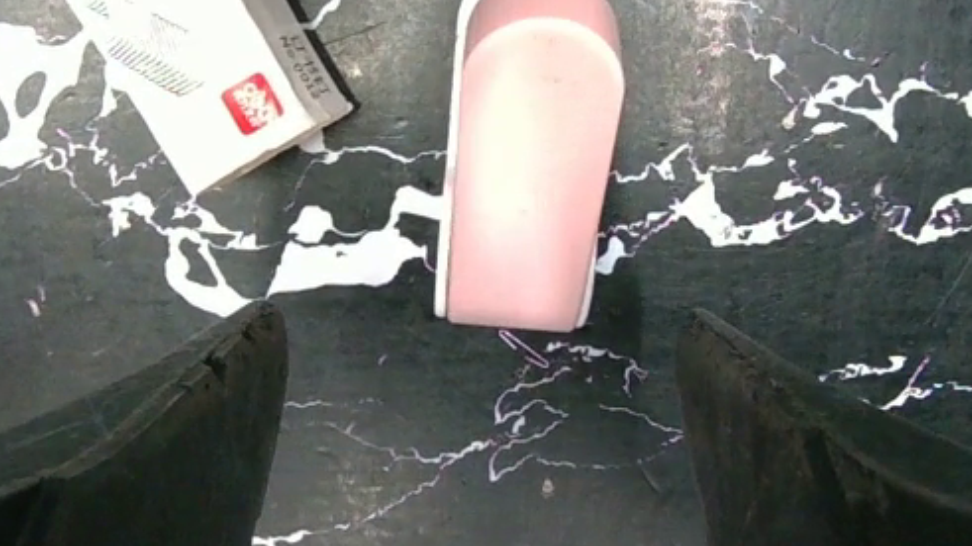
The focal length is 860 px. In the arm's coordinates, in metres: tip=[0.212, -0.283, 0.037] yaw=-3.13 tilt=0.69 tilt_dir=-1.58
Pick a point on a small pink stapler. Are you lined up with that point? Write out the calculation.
Small pink stapler: pixel (539, 62)
Spot straight below the gripper: (477, 319)
Error right in the picture ≈ 0.008 m
Error up in the picture ≈ 0.044 m
Picture right, in the arm's axes = (cos(yaw), sin(yaw)) = (cos(-3.13), sin(-3.13)) = (-1.000, -0.012)
Picture up, in the arm's axes = (-sin(yaw), cos(yaw)) = (0.012, -1.000)
Move = error right × picture right + error up × picture up = 0.008 × (-1.000, -0.012) + 0.044 × (0.012, -1.000) = (-0.007, -0.044) m
Target = tip + move = (0.212, -0.283) + (-0.007, -0.044) = (0.205, -0.327) m
Length of the move = √((-0.007)² + (-0.044)²) = 0.045 m
Lined up (within 0.02 m)? 0.045 ≥ 0.02, so no
